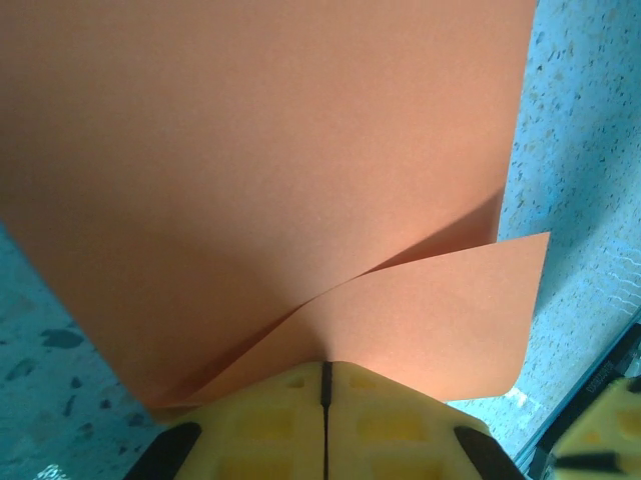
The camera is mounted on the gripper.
(1) Is the surface at 249,204 at less than 0.083 metres from the camera? Answer yes or no.
Solution: yes
(2) Let me know the depth of the surface at 392,100. I need it in m. Leave out the unit.
Solution: 0.074
(3) Verify: the surface at 638,165 has smaller depth from the camera than the surface at 246,156. Answer yes or no.
Solution: no
(4) Judge whether the surface at 418,140 lies more than 0.14 metres away from the camera. Answer yes or no.
Solution: no
(5) The surface at 392,100 to the surface at 638,165, how far in m? Leave out the unit.
Solution: 0.195
(6) what depth is the surface at 364,124 at
I need it in m. Leave out the unit.
Solution: 0.072
